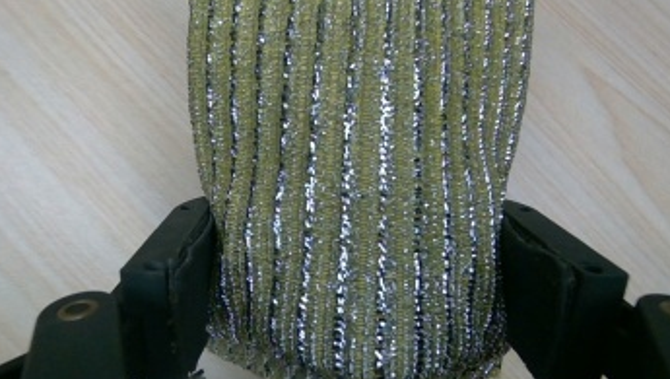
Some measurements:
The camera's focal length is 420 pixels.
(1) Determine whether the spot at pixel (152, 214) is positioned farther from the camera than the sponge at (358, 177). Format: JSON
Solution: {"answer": true}
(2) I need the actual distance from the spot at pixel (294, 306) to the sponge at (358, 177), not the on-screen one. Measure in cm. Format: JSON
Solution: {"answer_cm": 2.5}
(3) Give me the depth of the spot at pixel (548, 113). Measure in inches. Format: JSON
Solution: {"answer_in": 6.3}
